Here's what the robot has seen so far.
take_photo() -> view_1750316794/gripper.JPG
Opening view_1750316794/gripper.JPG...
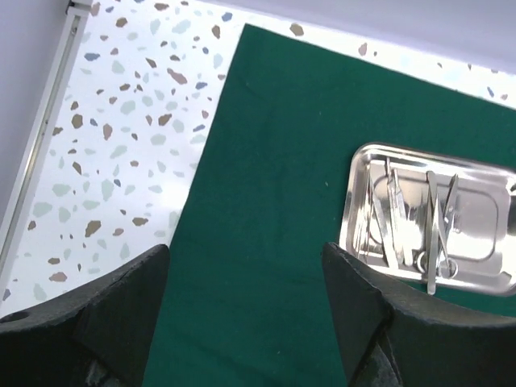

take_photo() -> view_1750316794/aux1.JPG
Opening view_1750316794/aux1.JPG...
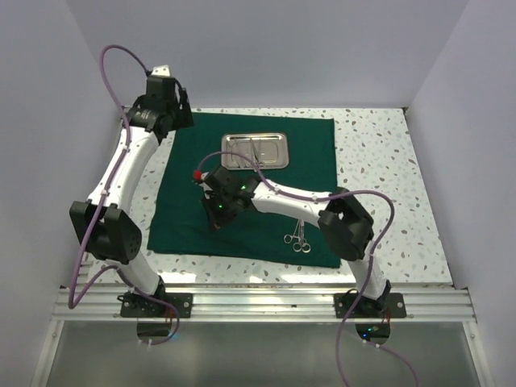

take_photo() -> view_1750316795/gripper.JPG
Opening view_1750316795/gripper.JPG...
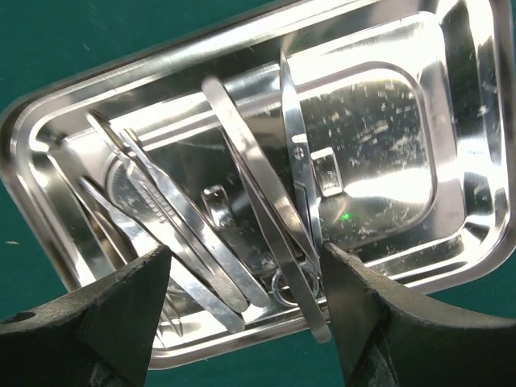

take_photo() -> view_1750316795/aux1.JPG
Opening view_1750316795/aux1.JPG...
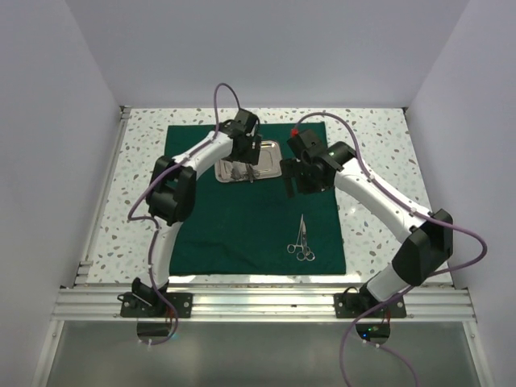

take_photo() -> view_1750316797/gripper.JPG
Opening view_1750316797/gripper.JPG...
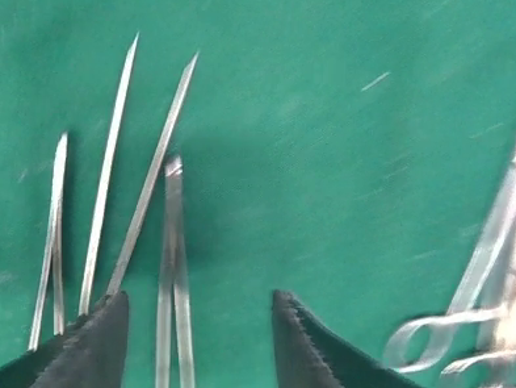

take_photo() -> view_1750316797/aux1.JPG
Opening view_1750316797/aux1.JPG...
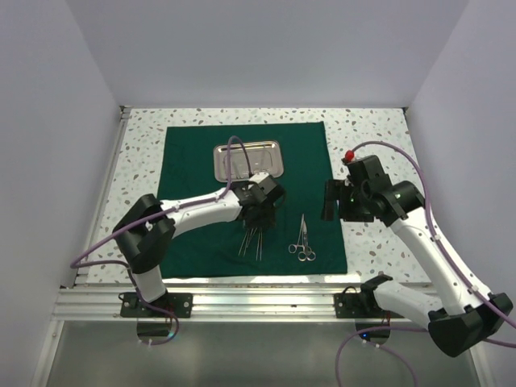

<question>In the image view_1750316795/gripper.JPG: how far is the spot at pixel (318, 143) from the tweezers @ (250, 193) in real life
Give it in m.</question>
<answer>I'd say 0.044 metres.</answer>
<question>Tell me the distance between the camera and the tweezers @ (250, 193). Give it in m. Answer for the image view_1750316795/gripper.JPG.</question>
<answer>That's 0.167 metres.</answer>
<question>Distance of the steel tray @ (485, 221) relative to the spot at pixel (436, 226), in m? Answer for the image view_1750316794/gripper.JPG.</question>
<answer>~0.067 metres</answer>
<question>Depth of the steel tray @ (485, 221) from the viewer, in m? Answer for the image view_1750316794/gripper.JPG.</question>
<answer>0.408 metres from the camera.</answer>
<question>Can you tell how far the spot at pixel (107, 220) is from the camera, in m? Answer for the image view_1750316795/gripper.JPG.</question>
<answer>It's roughly 0.169 metres from the lens.</answer>
